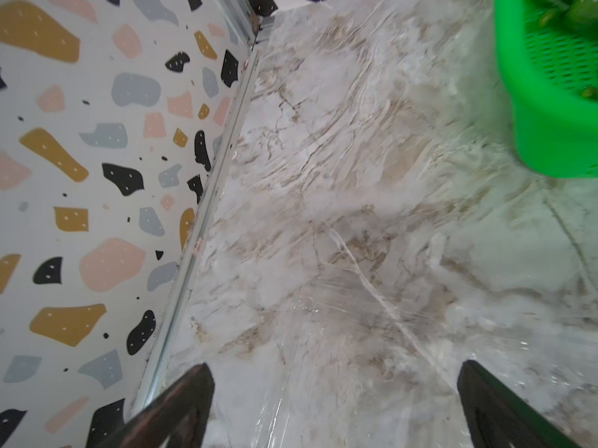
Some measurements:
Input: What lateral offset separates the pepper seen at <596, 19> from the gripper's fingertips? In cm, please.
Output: 22 centimetres to the right
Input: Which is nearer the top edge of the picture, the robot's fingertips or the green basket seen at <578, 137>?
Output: The green basket seen at <578, 137>
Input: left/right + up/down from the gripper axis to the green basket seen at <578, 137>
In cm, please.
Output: 14 centimetres to the right, 7 centimetres up
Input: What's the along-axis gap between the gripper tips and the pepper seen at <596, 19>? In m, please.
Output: About 0.21 metres
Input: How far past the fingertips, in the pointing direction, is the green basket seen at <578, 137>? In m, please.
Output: About 0.09 metres
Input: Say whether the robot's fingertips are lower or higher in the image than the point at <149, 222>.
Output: Lower
